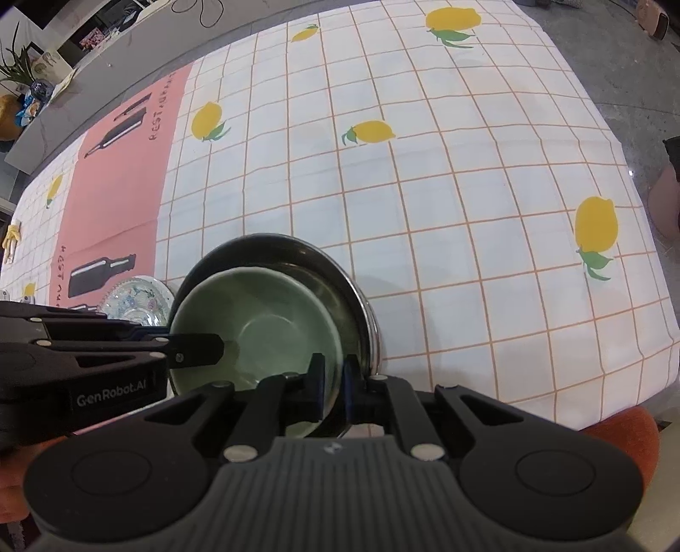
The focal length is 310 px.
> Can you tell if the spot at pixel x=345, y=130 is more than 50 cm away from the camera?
No
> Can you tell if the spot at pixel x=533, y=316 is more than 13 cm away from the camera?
Yes
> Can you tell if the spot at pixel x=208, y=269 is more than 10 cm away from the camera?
Yes
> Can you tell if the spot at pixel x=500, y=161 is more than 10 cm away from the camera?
Yes
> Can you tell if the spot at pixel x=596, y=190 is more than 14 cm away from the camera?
Yes
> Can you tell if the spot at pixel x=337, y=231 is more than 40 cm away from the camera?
No
